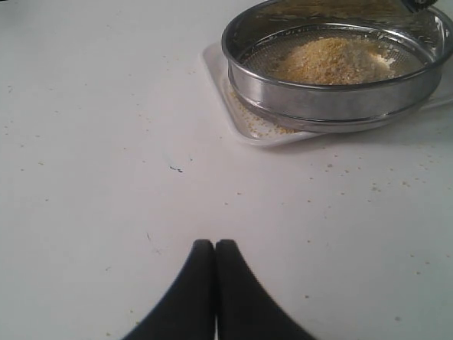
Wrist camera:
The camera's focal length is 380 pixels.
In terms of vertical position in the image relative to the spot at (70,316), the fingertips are further up.
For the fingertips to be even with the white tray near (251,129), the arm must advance 24 cm.
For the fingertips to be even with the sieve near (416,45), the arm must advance 31 cm.
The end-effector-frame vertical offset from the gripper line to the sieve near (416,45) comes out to 5 cm up.
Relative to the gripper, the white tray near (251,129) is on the right.
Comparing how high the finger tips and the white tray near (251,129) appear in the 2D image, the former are lower.
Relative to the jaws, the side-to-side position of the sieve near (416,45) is 21 cm to the right.
